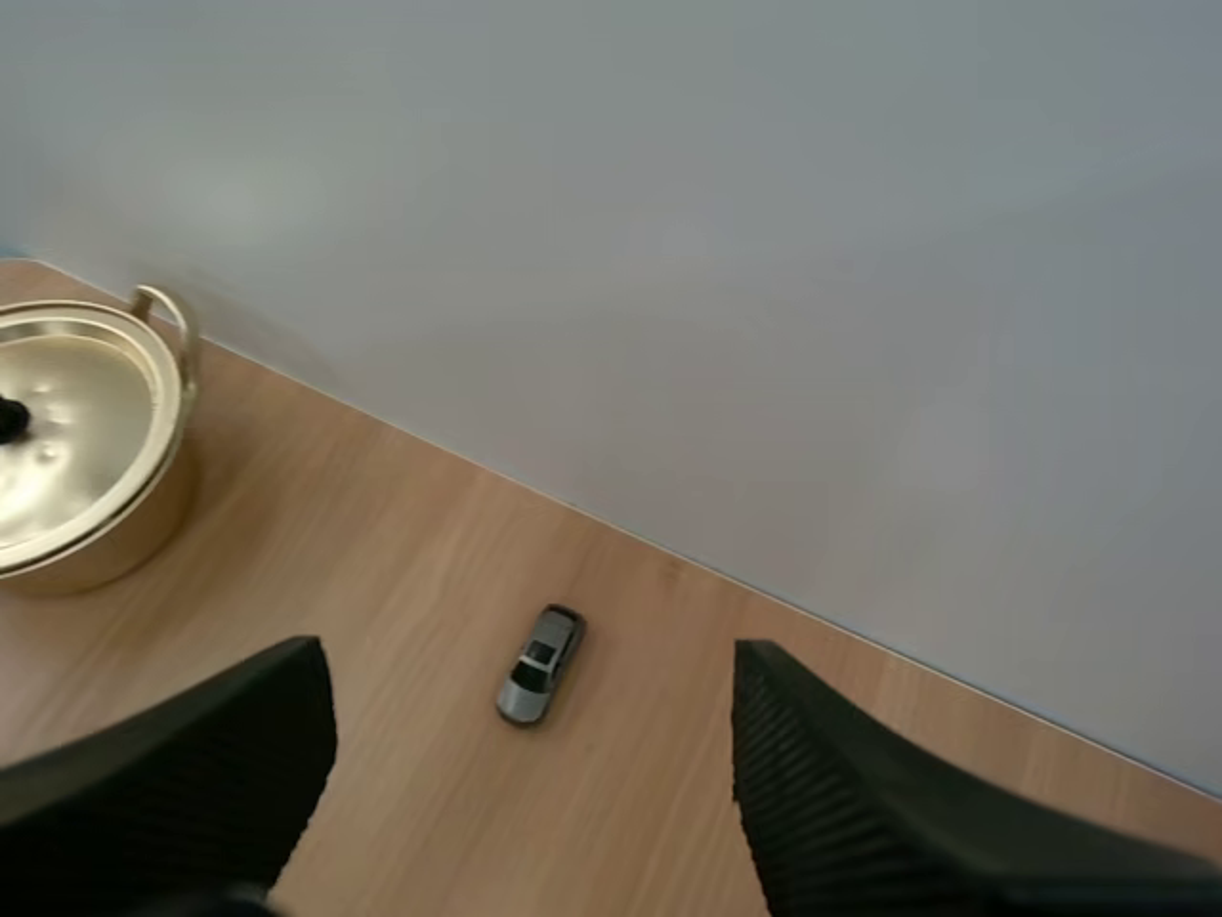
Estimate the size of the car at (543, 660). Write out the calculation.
Actual size ≈ 6.4 cm
Edges: (512, 723), (569, 610)
Size in the image = sqrt((569 - 512)^2 + (723 - 610)^2) = 127 px
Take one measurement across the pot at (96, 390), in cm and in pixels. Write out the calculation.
Actual size ≈ 16.0 cm
Edges: (99, 304), (99, 583)
Size in the image = 583 - 304 = 279 px
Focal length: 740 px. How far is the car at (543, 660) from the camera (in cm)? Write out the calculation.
Distance = focal length * actual size / size in the image = 740 * 6.4 / 127 = 37.3 cm
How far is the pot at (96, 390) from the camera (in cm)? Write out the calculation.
Distance = focal length * actual size / size in the image = 740 * 16.0 / 279 = 42.4 cm
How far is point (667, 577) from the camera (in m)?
0.437
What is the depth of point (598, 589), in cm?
43.2
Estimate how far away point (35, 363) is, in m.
0.405
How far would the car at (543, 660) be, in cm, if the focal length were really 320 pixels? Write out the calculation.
Distance = focal length * actual size / size in the image = 320 * 6.4 / 127 = 16.1 cm
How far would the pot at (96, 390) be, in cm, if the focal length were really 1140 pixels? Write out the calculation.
Distance = focal length * actual size / size in the image = 1140 * 16.0 / 279 = 65.4 cm
